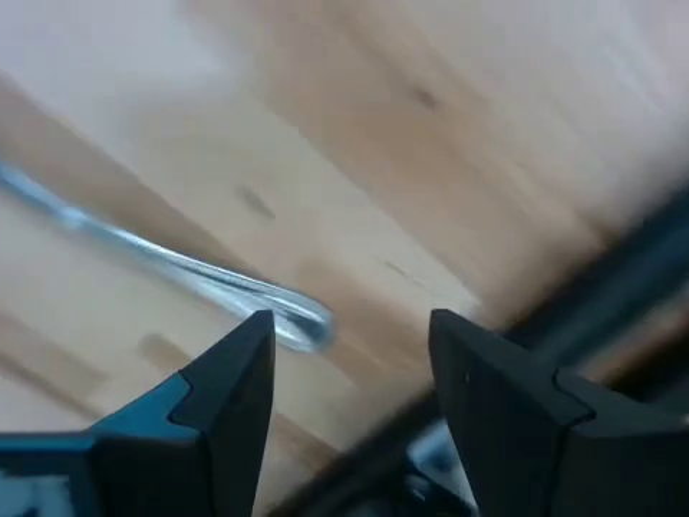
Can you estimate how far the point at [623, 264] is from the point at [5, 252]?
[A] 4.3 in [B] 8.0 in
[B] 8.0 in
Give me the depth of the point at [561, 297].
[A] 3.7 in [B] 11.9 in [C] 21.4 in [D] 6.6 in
[D] 6.6 in
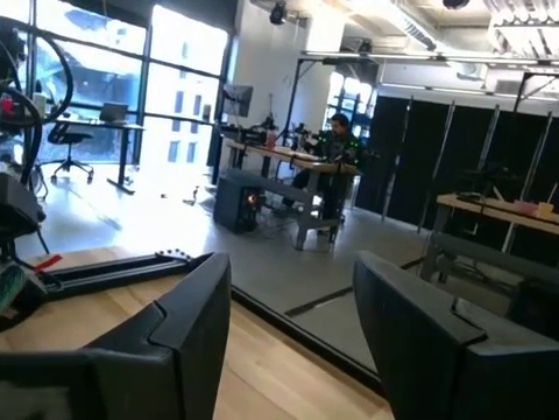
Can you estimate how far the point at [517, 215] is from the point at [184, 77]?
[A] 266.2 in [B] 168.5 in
[B] 168.5 in
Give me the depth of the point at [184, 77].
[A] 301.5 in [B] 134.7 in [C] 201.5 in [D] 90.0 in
[C] 201.5 in
